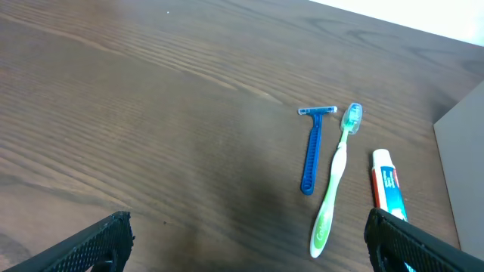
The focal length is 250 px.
The blue razor @ x=316, y=112 is, relative to the gripper in this image, on the right.
In the image, the sideways direction away from the toothbrush @ x=352, y=117 for the gripper is left.
